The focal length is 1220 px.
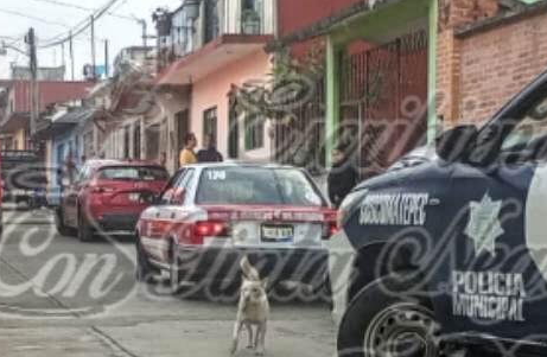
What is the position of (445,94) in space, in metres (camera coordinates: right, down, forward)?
(2.05, -1.01, 14.81)

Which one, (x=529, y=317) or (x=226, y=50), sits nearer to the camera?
(x=529, y=317)

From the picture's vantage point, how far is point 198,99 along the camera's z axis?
95.7 feet

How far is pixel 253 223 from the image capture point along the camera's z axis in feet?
38.7

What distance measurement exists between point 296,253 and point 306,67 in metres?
8.33

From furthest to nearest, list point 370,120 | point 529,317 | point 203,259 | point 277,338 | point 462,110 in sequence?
1. point 370,120
2. point 462,110
3. point 203,259
4. point 277,338
5. point 529,317

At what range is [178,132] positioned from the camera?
31639mm

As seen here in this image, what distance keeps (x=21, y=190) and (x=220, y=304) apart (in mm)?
27447

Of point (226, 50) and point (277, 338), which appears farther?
point (226, 50)

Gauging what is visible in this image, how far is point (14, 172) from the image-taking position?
38708 millimetres

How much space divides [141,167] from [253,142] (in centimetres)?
330

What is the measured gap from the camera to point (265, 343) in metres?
9.49

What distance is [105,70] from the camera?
188 ft

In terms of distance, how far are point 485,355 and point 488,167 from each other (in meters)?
0.92

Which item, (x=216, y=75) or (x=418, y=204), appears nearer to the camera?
(x=418, y=204)

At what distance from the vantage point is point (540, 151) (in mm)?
5996

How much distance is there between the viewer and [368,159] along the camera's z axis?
18167 millimetres

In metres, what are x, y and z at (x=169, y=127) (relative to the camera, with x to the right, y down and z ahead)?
(-2.80, -1.36, 32.73)

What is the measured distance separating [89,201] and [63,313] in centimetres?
962

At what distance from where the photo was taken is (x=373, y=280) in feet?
22.8

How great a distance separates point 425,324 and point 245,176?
20.6 ft

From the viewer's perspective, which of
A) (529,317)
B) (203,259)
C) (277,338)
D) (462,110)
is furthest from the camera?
(462,110)

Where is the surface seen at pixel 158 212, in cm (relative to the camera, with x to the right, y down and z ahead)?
(-122, 36, 1293)
